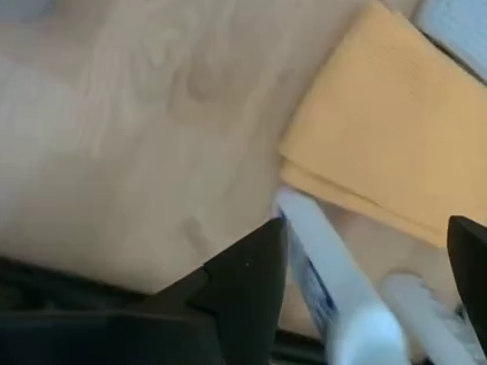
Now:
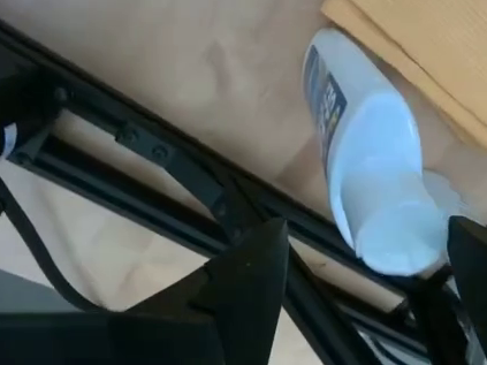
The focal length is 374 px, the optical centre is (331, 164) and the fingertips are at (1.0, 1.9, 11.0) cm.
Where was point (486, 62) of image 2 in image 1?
[427, 183]
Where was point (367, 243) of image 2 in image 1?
out of view
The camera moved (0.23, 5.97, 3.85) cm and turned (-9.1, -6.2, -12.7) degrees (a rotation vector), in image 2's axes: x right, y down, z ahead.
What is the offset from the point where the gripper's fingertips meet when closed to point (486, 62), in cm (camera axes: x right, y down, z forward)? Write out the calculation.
Same point in image 1: (427, 183)
Lens distortion: small
Without the rotation = (427, 183) rotated by (9.1, 6.2, 12.7) degrees = (471, 150)
Disparity in y = 150 - 62 = 88 px
Pixels from centre = 150 - 164 = -14 px
Depth = (focal length * move down - pixels from centre * move ahead) / disparity = (374 * 5.97 - (-14) * 3.85) / 88 = (2232.78 - (-53.9)) / 88 = 2286.68 / 88 = 26.0 cm
Right of the camera = (x - centre x) * depth / focal length = (486 - 331) * 26.0 / 374 = 10.8 cm
Down from the camera = (y - centre y) * depth / focal length = (62 - 164) * 26.0 / 374 = -7.1 cm
Offset = (right, down, depth) - fingertips = (10.8, -7.1, 26.0) - (1.0, 1.9, 11.0) = (9.8, -9.0, 15.0) cm
If I closed now, would that point be between the fingertips? no
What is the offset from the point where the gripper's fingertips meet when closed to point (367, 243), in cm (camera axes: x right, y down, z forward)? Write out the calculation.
Same point in image 1: out of view, so can't triangulate
Estimated depth ≈ 11.0 cm
Right of the camera = (x - centre x) * depth / focal length = (367 - 331) * 11.0 / 374 = 1.1 cm
Down from the camera = (y - centre y) * depth / focal length = (243 - 164) * 11.0 / 374 = 2.3 cm
Offset = (right, down, depth) - fingertips = (1.1, 2.3, 11.0) - (1.0, 1.9, 11.0) = (0.1, 0.4, 0.0) cm
If I closed now, would that point be between the fingertips? yes
